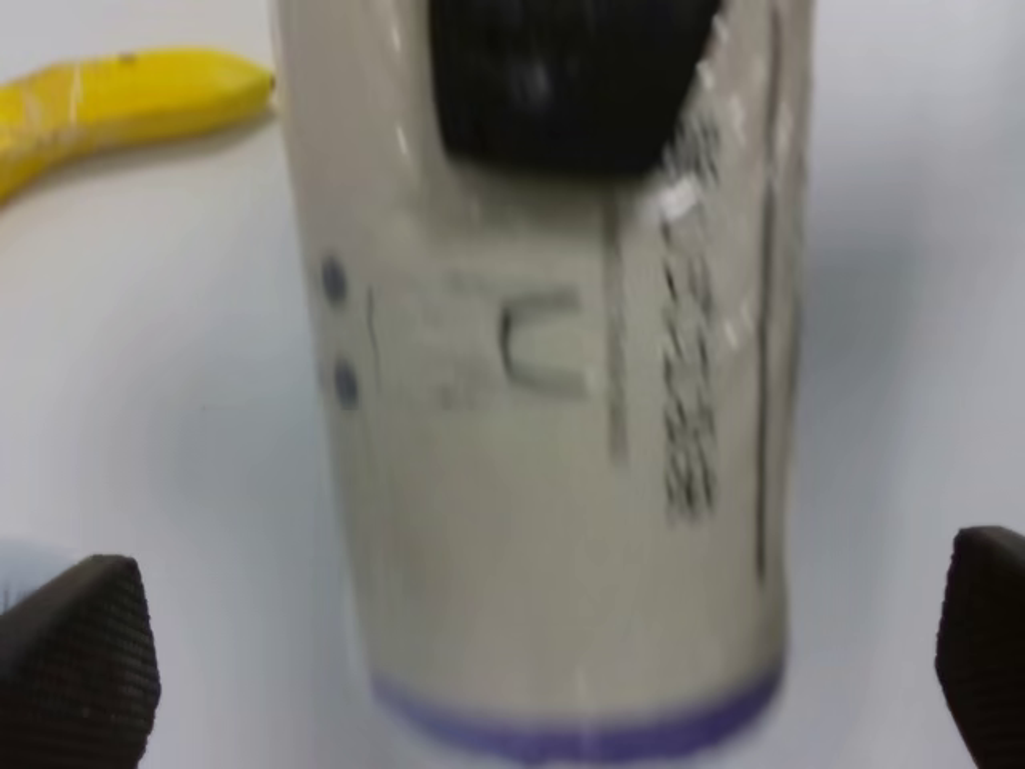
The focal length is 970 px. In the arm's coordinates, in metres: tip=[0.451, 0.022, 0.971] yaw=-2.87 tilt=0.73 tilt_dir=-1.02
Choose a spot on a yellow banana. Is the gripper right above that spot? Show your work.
Yellow banana: at (72, 111)
Where the gripper would land: (696, 644)
Error right in the picture ≈ -0.212 m
Error up in the picture ≈ 0.202 m
Picture right, in the arm's axes = (cos(yaw), sin(yaw)) = (cos(-2.87), sin(-2.87)) = (-0.963, -0.268)
Picture up, in the arm's axes = (-sin(yaw), cos(yaw)) = (0.268, -0.963)
Move = error right × picture right + error up × picture up = -0.212 × (-0.963, -0.268) + 0.202 × (0.268, -0.963) = (0.258, -0.138) m
New position = tip + move = (0.451, 0.022) + (0.258, -0.138) = (0.709, -0.116) m
Distance to move = √(0.258² + (-0.138)²) = 0.293 m
Lined up (within 0.02 m)? 0.293 ≥ 0.02, so no
